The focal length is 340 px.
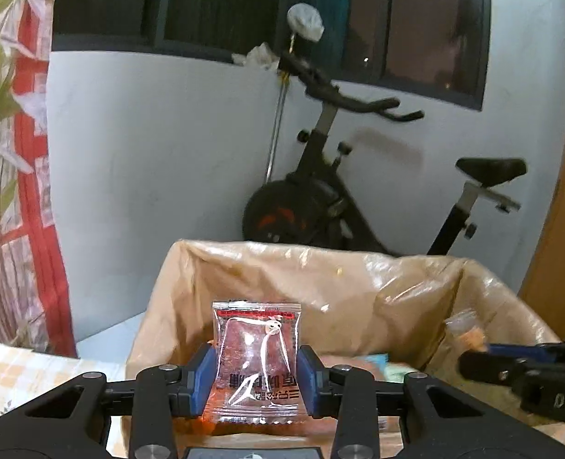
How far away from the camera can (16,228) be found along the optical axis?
19.28 inches

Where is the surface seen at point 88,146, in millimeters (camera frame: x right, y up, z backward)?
(-578, 270, -907)

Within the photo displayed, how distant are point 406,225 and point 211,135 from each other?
2.887 ft

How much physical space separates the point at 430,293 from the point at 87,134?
3.265ft

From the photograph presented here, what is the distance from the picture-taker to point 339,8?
1525 millimetres

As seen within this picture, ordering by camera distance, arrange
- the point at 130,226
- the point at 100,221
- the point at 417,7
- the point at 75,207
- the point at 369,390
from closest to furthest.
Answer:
1. the point at 369,390
2. the point at 75,207
3. the point at 100,221
4. the point at 130,226
5. the point at 417,7

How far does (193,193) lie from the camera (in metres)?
1.339

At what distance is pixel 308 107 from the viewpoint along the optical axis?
5.191 feet

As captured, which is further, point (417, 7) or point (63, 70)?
point (417, 7)

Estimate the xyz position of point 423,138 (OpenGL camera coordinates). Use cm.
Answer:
(56.8, 37.7, -127.9)

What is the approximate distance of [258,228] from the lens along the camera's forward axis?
4.925 feet

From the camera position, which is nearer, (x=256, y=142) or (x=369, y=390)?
(x=369, y=390)

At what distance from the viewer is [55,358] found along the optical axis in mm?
389

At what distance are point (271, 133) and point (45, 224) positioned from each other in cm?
122.3

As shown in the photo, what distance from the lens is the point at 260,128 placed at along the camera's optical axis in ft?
5.128

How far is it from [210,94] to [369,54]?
0.786 metres

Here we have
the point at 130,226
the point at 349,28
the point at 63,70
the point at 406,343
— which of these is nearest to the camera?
the point at 406,343

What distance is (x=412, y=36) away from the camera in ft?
4.274

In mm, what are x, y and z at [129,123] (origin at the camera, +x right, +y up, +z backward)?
(-489, 357, -1012)

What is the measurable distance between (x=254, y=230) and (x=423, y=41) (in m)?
1.164

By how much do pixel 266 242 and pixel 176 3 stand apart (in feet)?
3.577

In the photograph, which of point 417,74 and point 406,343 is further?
point 417,74

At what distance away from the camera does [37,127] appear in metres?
0.519
